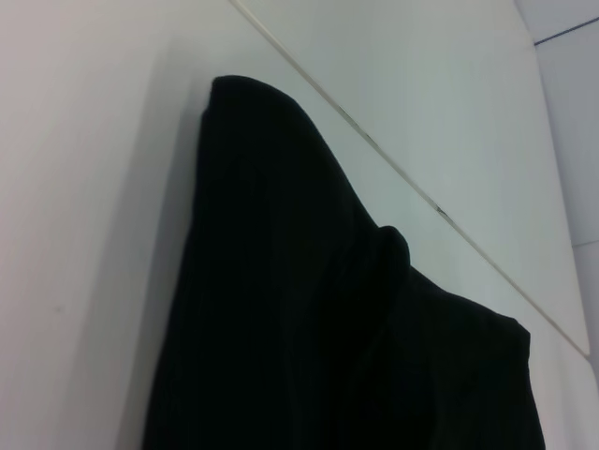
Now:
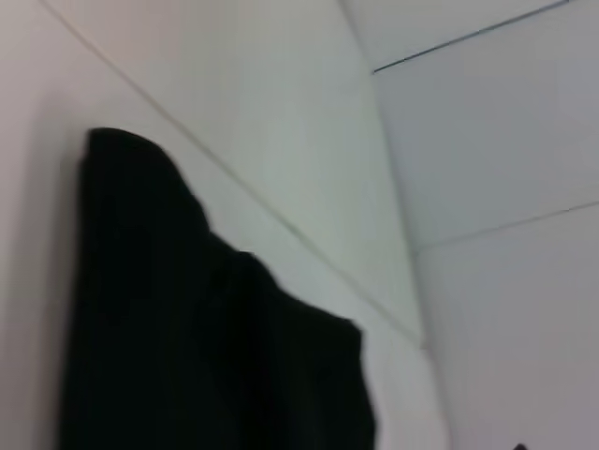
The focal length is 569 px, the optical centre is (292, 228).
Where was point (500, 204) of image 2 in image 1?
out of view
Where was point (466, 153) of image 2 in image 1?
out of view
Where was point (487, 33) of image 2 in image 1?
out of view
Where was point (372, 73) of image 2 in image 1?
[533, 45]
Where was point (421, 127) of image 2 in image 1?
[592, 103]
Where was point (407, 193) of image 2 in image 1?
[573, 180]
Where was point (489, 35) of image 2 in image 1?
out of view
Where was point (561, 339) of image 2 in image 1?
out of view
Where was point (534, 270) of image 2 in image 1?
out of view
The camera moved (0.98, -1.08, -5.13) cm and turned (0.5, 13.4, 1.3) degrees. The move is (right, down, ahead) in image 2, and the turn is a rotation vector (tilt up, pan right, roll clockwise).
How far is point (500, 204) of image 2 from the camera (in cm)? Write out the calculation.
In image 1: out of view, so can't triangulate
Depth ≈ 96.6 cm
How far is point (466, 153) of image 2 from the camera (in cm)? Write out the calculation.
In image 1: out of view, so can't triangulate
Depth ≈ 102.3 cm
